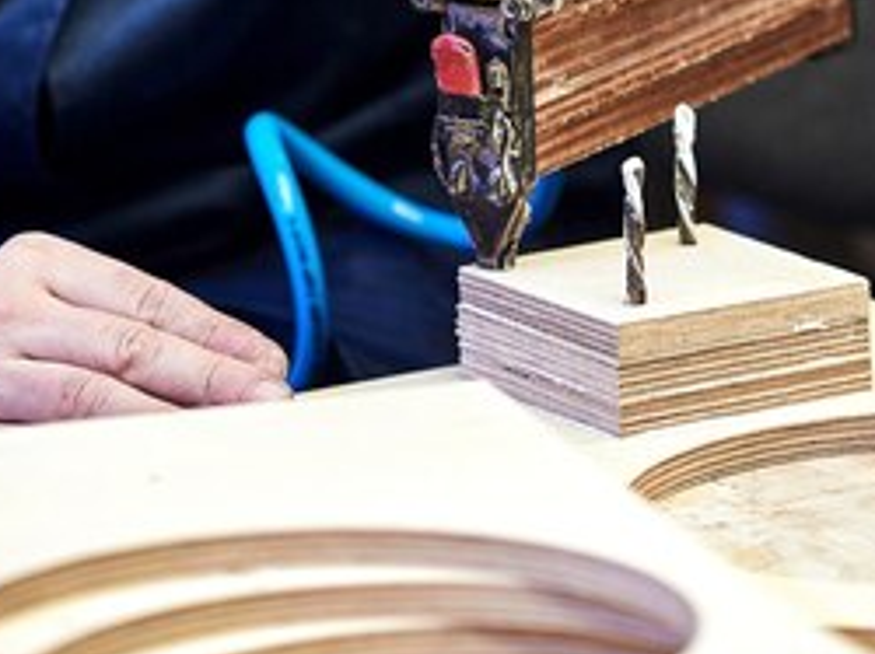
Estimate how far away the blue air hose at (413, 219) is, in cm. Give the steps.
Opposite edges: (256, 186), (561, 186)
Physical size ≈ 9.1 cm
Size in pixels = 561 - 256 = 305 px
Focal length ≈ 5910 px
Depth = focal length · physical size / size in pixels = 5910 · 9.1 / 305 = 176.3 cm
